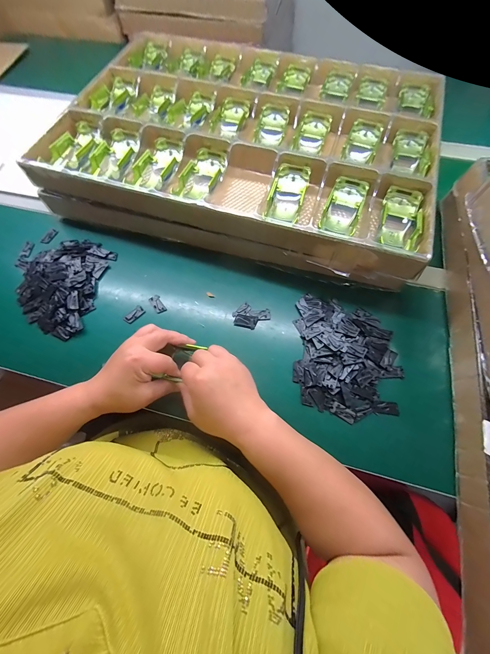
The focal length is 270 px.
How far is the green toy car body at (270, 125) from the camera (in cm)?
50.6
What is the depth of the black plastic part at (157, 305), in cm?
45.4
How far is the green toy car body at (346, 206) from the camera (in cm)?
42.9
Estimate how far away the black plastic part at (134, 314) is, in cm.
44.8
